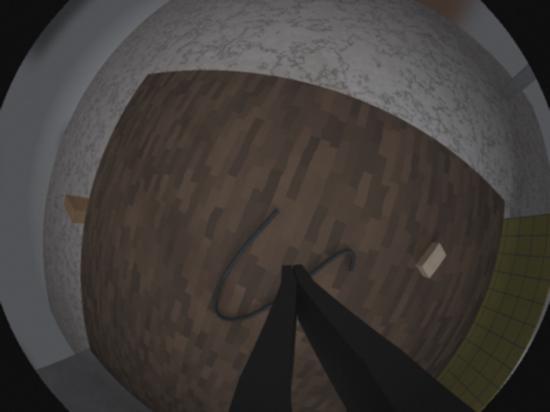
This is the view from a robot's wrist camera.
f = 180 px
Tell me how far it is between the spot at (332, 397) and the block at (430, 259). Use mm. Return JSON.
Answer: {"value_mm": 255}
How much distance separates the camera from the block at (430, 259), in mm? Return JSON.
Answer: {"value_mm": 154}
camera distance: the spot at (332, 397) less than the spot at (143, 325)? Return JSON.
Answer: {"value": true}
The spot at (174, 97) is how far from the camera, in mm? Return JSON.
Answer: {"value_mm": 245}
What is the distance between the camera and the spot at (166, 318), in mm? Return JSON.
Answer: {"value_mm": 205}
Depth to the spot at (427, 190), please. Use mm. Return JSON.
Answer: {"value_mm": 176}
